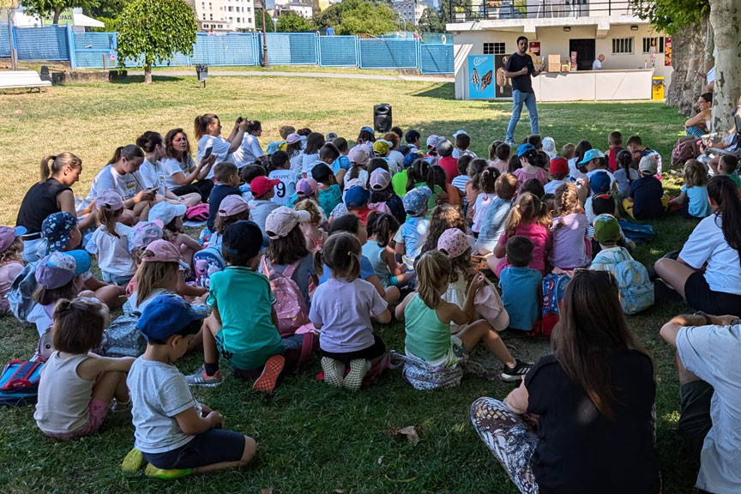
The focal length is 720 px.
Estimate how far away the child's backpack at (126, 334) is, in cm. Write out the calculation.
Endpoints: (101, 343), (146, 343)
True span ≈ 29.8 cm
Span in the image = 146 − 101 = 45 px
Depth = focal length × true span ÷ span in the image = 720 × 29.8 ÷ 45 = 476.8 cm
